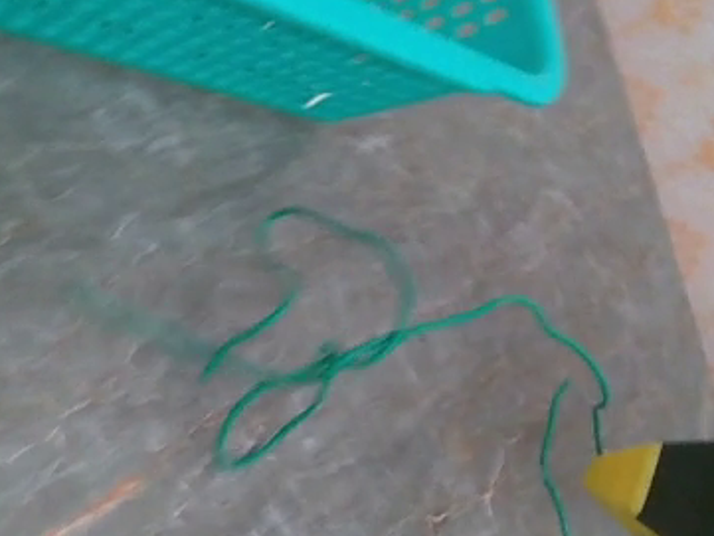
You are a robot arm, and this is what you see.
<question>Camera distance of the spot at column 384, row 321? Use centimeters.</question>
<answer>Maybe 37.7 centimeters.</answer>
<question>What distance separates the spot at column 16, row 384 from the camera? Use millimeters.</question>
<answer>237 millimeters or so.</answer>
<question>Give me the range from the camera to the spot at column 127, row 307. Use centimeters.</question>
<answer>It's roughly 27.6 centimeters from the lens.</answer>
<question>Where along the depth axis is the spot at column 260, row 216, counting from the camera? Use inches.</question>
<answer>13.3 inches from the camera.</answer>
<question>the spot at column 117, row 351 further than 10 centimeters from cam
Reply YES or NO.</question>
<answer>YES</answer>
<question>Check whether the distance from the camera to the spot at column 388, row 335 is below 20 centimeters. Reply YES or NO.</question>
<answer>NO</answer>
